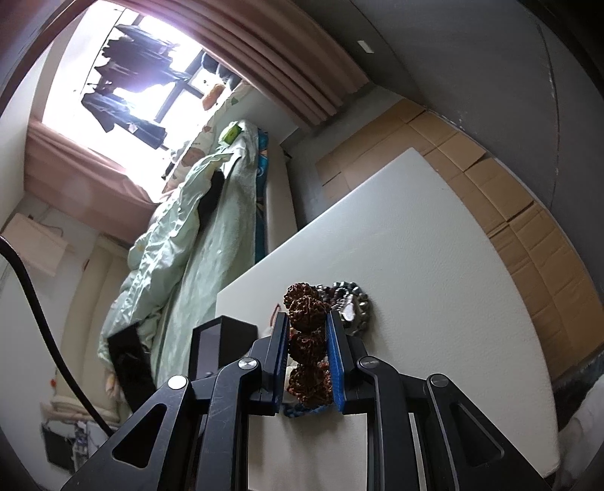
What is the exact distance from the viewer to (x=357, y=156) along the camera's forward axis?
1.029 meters

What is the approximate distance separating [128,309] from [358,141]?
155.6cm

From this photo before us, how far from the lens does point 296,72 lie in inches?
40.94

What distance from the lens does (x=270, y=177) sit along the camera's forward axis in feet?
3.362

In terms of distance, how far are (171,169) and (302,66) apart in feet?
5.265

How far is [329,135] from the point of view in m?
1.307

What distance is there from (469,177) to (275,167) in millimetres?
923

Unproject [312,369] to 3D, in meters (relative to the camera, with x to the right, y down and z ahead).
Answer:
(0.004, 0.060, 0.119)

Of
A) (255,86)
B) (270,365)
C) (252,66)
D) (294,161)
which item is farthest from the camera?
(294,161)

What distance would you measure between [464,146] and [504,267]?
0.770 m

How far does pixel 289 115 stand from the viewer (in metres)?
1.282

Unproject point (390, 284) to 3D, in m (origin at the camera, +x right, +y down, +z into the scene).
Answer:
(0.077, 0.022, 0.200)

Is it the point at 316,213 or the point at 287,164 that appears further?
the point at 287,164

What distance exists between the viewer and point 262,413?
0.215ft

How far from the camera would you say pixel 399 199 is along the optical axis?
225 mm

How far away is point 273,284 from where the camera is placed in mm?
327

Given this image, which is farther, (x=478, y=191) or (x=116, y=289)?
(x=116, y=289)

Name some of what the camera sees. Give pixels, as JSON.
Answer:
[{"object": "brown seed-bead bracelet", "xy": [305, 340]}]
